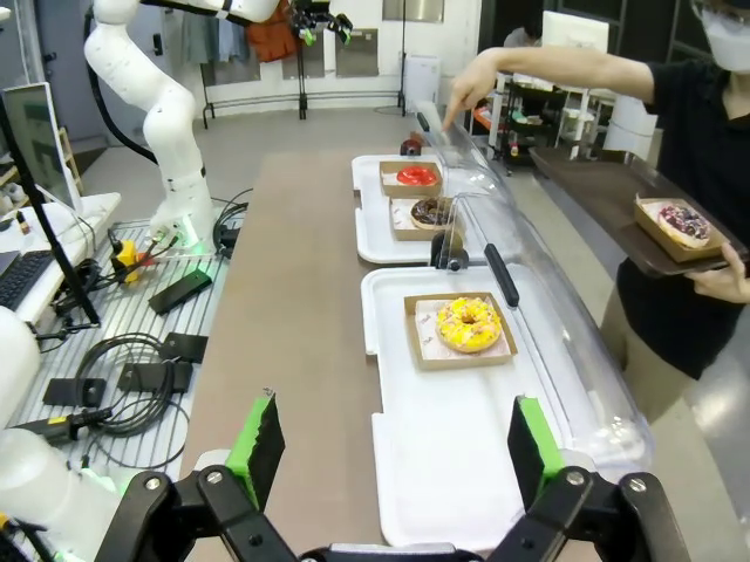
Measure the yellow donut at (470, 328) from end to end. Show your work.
Physical span ~ 9.3 cm
Endpoints: (437, 325), (500, 325)
Span in pixels = 500 - 437 = 63 px
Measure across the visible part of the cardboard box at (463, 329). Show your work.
Physical span ~ 14.7 cm
Endpoints: (409, 334), (508, 326)
Span in pixels = sqrt((508 - 409)**2 + (334 - 326)**2) = 99 px
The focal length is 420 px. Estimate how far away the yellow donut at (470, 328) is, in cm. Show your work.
Depth = focal length * physical span / span in pixels = 420 * 9.3 / 63 = 62.0 cm
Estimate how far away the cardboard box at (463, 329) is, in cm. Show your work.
Depth = focal length * physical span / span in pixels = 420 * 14.7 / 99 = 62.4 cm
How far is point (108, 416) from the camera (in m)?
0.626
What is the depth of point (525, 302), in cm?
41.0
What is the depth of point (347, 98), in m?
3.837
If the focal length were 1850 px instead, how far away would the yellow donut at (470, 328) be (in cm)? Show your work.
Depth = focal length * physical span / span in pixels = 1850 * 9.3 / 63 = 273.1 cm
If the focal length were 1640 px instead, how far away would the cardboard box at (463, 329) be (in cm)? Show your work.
Depth = focal length * physical span / span in pixels = 1640 * 14.7 / 99 = 243.5 cm
